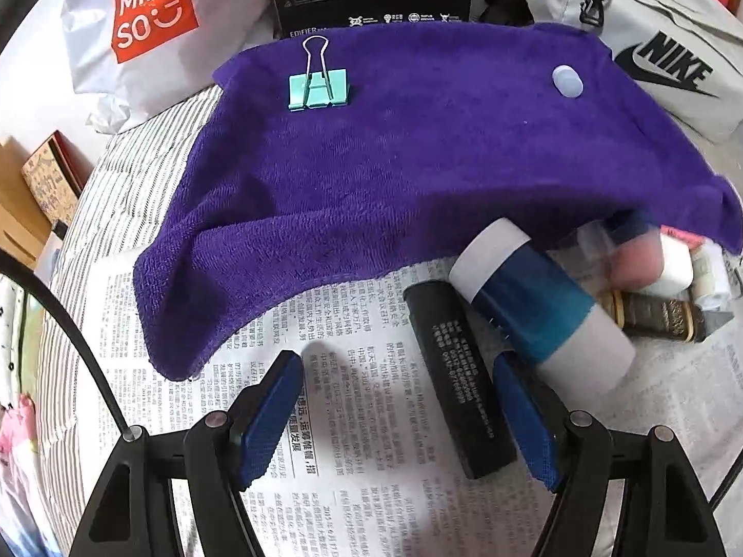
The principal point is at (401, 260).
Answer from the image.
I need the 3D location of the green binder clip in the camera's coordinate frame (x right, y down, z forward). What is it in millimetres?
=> [-55, -128, 187]
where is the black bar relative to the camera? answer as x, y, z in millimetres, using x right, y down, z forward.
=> [23, 38, 109]
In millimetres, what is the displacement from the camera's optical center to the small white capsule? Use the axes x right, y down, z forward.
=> [138, -156, 193]
